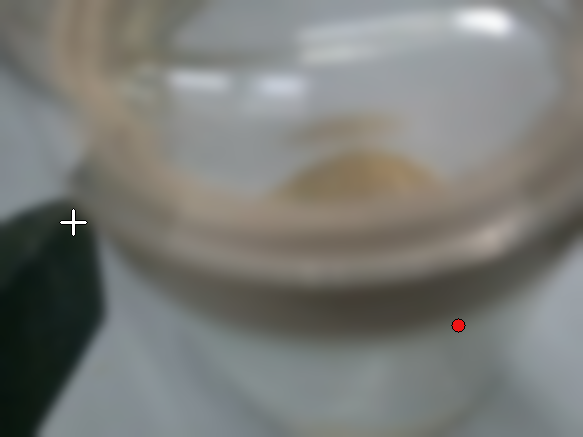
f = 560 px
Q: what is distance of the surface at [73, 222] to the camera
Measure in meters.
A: Around 0.085 metres
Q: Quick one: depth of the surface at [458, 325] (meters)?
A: Around 0.133 metres
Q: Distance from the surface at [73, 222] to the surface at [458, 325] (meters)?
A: Around 0.090 metres
